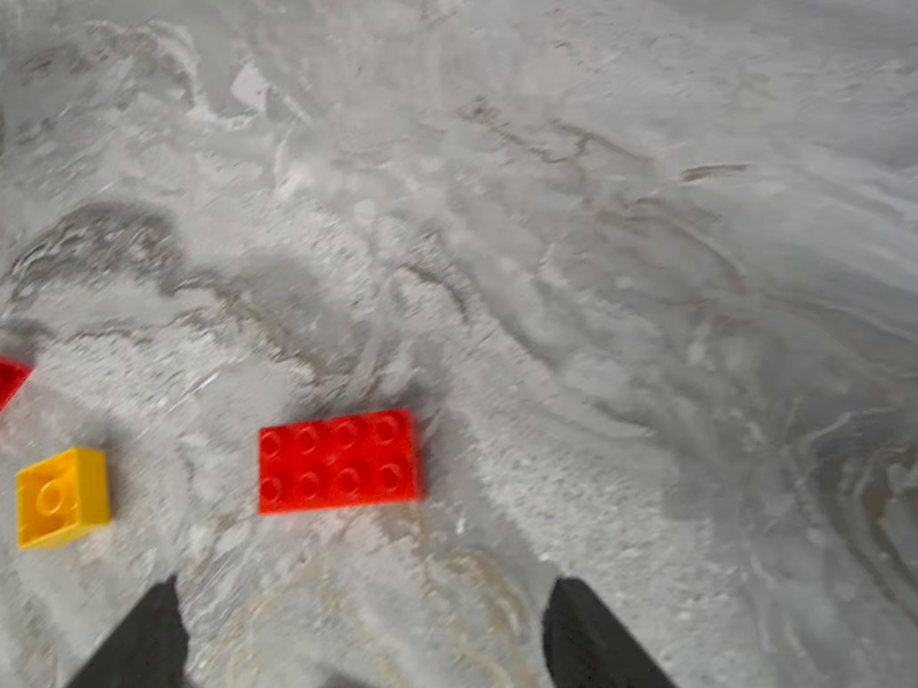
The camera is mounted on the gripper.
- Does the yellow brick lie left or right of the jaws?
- The yellow brick? left.
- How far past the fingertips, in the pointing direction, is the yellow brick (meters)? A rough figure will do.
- The yellow brick is 0.13 meters ahead.
